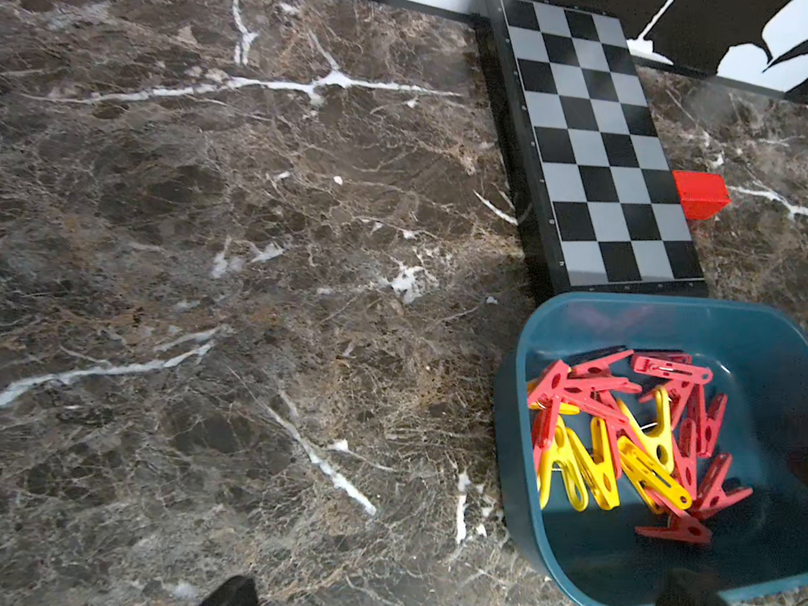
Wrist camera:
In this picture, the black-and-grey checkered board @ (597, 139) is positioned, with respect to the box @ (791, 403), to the left.
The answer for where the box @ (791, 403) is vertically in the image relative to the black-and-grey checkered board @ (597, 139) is down.
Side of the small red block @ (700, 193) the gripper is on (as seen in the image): left
